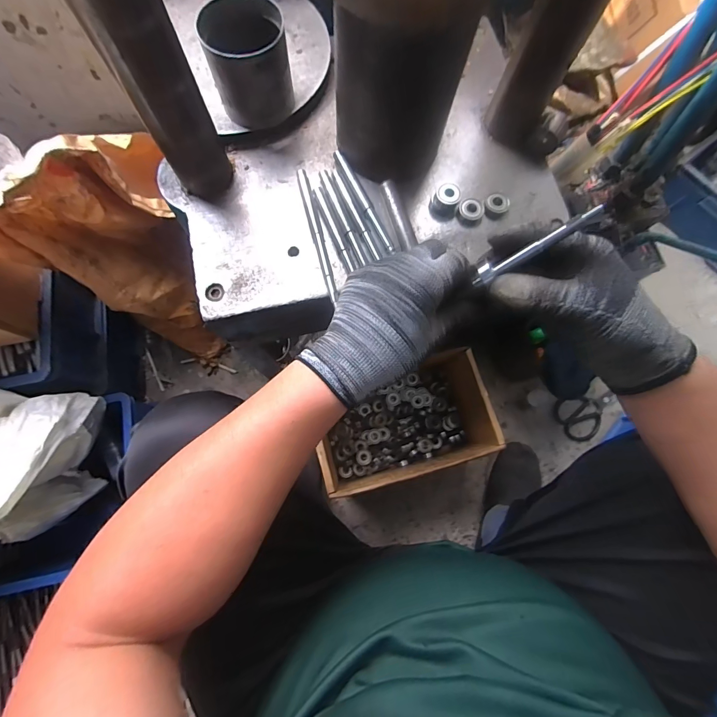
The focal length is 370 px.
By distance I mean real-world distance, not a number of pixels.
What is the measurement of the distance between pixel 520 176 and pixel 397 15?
10.65 inches

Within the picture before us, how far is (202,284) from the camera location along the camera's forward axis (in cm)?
41.9

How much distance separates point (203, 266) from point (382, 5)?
29.5cm

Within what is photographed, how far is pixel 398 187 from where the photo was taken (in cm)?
46.2

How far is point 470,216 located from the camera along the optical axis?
0.448 meters

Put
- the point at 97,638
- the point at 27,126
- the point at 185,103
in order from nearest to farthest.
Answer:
the point at 97,638 < the point at 185,103 < the point at 27,126

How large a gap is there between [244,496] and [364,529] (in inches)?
23.04

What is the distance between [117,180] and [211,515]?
0.484m

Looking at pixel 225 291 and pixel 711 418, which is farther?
pixel 225 291

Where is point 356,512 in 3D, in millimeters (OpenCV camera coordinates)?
(-5, 322, 786)

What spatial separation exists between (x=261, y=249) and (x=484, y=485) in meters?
0.672

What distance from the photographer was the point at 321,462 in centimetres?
61.9

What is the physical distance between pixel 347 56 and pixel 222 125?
189mm

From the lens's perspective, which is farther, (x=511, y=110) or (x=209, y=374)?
(x=209, y=374)

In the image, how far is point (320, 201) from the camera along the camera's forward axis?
43.7cm

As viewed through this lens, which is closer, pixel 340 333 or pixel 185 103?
pixel 340 333

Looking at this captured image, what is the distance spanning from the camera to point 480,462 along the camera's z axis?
32.77 inches

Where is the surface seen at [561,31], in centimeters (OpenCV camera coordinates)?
(19.9, -32.0, 35.2)

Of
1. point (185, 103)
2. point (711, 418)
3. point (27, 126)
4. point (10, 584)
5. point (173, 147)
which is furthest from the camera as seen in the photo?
point (27, 126)

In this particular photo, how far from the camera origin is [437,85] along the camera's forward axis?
0.369 metres

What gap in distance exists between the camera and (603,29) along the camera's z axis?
578mm

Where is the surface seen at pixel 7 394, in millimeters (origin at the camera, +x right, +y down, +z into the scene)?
(-520, 52, 542)

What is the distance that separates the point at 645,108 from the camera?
0.451 meters
